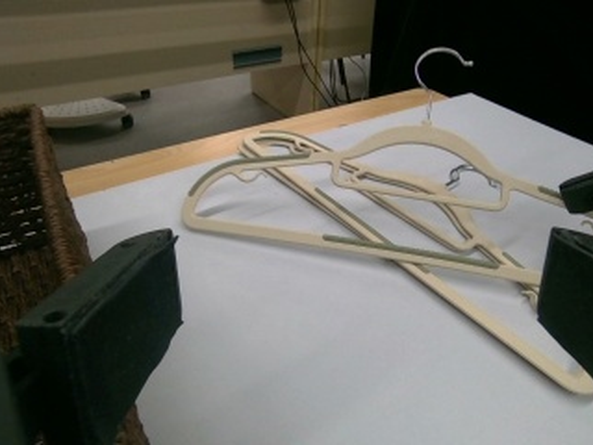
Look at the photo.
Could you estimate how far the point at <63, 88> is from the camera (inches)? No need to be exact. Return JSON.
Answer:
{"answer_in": 51}
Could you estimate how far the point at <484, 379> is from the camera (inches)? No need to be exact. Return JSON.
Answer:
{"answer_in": 10}
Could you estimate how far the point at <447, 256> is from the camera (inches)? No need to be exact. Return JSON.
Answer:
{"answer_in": 13}
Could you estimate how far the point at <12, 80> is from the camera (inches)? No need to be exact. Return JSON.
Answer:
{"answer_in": 48}
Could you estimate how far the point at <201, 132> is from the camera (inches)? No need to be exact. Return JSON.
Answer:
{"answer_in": 72}
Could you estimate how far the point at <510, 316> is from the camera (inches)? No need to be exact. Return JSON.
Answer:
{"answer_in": 12}
